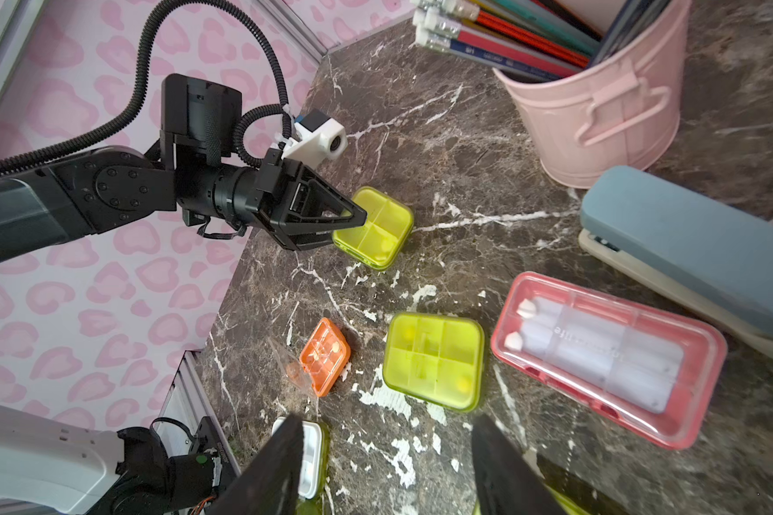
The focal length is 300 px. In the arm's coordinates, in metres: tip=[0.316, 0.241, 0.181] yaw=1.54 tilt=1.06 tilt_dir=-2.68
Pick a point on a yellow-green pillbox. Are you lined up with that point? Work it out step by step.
Yellow-green pillbox: pixel (382, 233)
Where the gripper would land if it went straight down: (538, 417)
Error right in the image ~ -0.109 m
Error up in the image ~ 0.159 m
Image right, in the arm's axes = (cos(yaw), sin(yaw)) = (cos(1.54), sin(1.54)) = (0.031, 1.000)
Image up, in the arm's axes = (-sin(yaw), cos(yaw)) = (-1.000, 0.031)
Move = error right * image right + error up * image up = -0.109 * (0.031, 1.000) + 0.159 * (-1.000, 0.031) = (-0.162, -0.104) m
Goal = tip + move = (0.316, 0.241) + (-0.162, -0.104) = (0.154, 0.137) m
Length of the move = sqrt((-0.162)**2 + (-0.104)**2) = 0.193 m
Lined up (within 0.02 m)? 0.193 >= 0.02, so no
